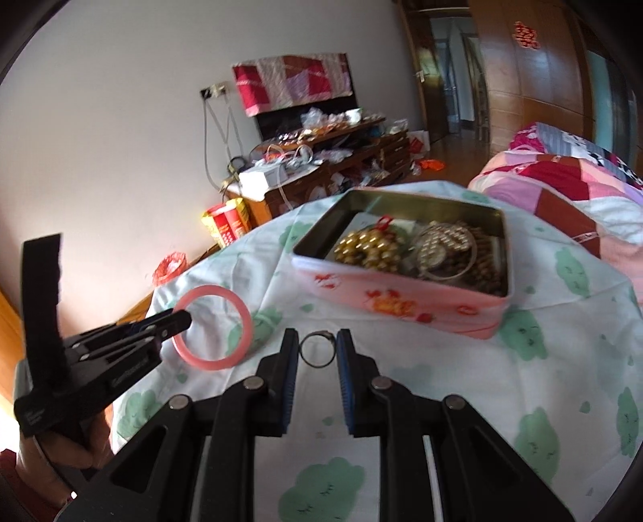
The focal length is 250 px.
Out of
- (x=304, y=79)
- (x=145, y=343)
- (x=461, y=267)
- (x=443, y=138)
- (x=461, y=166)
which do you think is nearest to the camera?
(x=145, y=343)

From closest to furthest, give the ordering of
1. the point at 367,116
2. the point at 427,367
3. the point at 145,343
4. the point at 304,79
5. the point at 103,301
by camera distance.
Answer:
the point at 145,343
the point at 427,367
the point at 103,301
the point at 304,79
the point at 367,116

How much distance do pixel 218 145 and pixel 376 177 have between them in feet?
3.54

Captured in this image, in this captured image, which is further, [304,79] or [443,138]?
[443,138]

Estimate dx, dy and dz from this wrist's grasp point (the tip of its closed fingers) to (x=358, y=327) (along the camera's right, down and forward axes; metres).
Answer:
(0.037, 0.010, 0.077)

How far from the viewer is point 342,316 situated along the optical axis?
22.0cm

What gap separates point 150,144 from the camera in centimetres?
100.0

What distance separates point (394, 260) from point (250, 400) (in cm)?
19.0

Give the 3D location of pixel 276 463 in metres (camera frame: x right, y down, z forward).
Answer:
(-0.026, 0.130, 0.131)

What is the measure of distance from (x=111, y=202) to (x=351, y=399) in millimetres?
1510

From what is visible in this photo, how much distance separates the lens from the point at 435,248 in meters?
0.22

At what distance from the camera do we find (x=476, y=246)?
206 millimetres

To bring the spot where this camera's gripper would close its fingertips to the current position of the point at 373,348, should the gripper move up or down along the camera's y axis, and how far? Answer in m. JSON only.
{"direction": "down", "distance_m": 0.023}

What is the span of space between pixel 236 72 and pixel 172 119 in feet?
1.44

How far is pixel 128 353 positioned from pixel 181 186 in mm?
1414

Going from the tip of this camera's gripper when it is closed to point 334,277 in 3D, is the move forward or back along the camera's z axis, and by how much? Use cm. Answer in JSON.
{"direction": "forward", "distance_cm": 8.4}

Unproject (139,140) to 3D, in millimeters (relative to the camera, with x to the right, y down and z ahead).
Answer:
(-953, -731, 945)

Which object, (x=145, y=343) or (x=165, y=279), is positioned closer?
(x=145, y=343)

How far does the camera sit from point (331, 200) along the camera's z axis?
381 millimetres

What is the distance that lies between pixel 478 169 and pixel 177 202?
2537mm

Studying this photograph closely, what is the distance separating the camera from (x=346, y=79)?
4.637 ft

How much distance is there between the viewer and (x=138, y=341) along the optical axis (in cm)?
12.5

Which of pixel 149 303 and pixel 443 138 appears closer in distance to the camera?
pixel 149 303

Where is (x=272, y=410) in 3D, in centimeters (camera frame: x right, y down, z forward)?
(-1.2, 4.0, 6.4)

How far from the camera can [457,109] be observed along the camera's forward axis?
2.94m

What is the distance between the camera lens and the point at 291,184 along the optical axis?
1159 millimetres

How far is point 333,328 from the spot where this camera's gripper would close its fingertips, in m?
0.09
